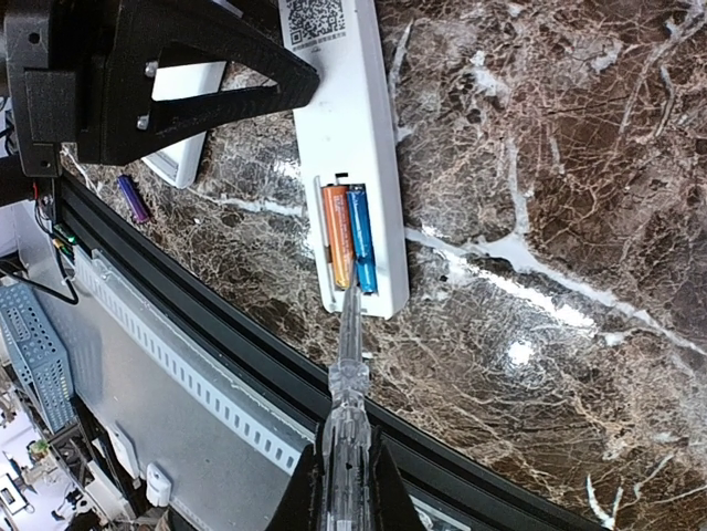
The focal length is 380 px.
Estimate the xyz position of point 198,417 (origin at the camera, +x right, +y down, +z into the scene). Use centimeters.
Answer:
(-13.5, 14.1, 31.6)

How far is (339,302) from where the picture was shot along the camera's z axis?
0.551 feet

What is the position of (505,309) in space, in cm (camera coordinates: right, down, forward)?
(6.8, 1.8, 14.8)

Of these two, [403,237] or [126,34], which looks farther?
[403,237]

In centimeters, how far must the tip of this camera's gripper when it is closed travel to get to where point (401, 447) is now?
12.8

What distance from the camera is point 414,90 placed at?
0.14 metres

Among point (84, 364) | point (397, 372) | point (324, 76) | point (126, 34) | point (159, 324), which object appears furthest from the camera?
point (84, 364)

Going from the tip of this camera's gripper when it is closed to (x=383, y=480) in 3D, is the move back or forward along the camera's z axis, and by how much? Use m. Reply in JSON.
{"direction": "back", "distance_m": 0.024}

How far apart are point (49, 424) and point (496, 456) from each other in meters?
0.83

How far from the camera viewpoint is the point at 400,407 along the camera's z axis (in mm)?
194

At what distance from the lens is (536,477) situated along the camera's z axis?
6.46 inches

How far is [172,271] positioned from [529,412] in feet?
0.81

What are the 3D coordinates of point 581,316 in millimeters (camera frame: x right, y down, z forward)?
(97, 21, 132)

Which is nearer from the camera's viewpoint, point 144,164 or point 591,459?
point 591,459

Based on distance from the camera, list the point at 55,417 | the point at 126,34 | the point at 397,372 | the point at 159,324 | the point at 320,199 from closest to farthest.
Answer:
the point at 126,34 < the point at 320,199 < the point at 397,372 < the point at 159,324 < the point at 55,417

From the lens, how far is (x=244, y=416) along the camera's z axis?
27.1cm

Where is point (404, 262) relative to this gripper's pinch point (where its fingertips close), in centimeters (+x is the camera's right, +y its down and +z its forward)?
(2.5, -5.3, 6.3)

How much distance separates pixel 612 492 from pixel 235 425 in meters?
0.27

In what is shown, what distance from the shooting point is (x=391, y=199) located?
146 mm

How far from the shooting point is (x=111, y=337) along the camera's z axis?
37.0cm

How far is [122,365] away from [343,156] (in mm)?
386

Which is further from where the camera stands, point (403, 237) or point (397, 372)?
point (397, 372)

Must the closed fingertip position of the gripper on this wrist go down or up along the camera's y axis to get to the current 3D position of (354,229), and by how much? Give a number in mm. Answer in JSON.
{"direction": "up", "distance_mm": 66}

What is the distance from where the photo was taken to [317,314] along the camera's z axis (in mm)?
201

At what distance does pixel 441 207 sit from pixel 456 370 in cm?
7.7

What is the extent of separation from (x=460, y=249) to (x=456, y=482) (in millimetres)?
141

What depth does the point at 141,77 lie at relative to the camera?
89 mm
